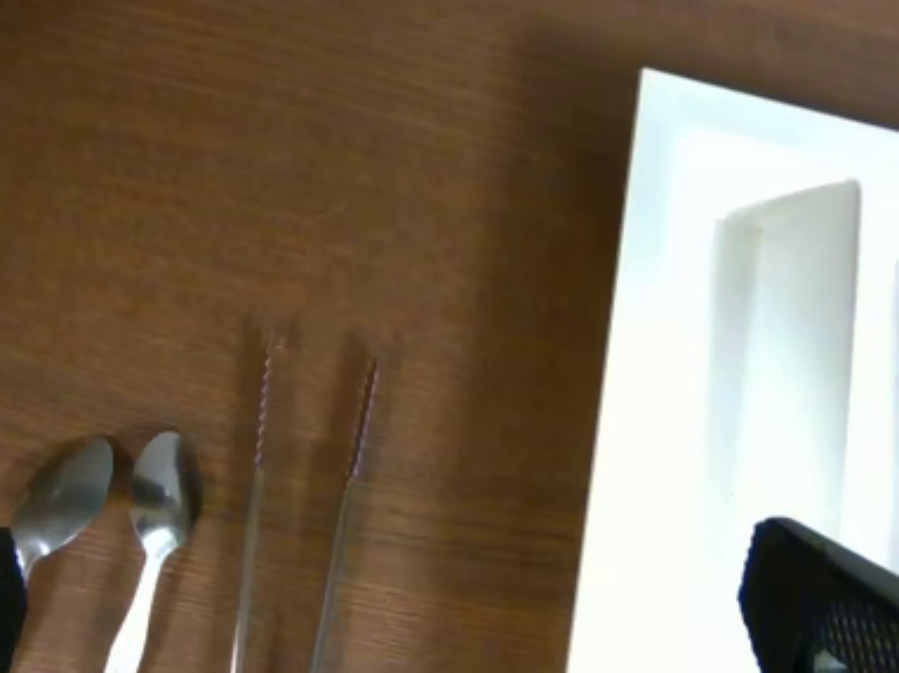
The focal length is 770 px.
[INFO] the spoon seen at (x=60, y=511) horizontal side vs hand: Left.
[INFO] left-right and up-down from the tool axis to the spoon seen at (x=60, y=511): Left: 0.114 m, down: 0.112 m.
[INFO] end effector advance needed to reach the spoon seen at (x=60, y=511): 0.133 m.
